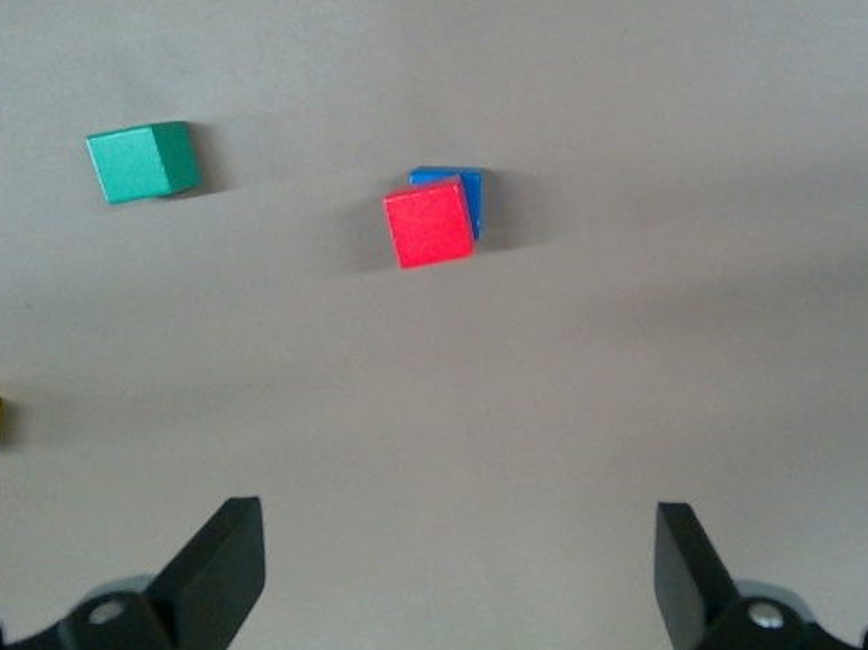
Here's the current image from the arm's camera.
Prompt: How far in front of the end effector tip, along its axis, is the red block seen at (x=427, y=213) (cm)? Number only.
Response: 27.6

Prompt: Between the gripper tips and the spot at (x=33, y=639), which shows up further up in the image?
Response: The gripper tips.

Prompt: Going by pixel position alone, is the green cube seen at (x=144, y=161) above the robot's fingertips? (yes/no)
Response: Yes.

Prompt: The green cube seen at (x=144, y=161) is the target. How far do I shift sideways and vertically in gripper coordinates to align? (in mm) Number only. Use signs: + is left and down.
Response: 244, -104

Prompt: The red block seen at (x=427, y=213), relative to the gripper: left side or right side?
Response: left

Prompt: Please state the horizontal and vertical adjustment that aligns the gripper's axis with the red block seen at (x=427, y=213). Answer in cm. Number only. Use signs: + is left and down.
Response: 4.0, -6.8

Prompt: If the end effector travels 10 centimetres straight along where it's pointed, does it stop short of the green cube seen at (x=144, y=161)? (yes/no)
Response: Yes.

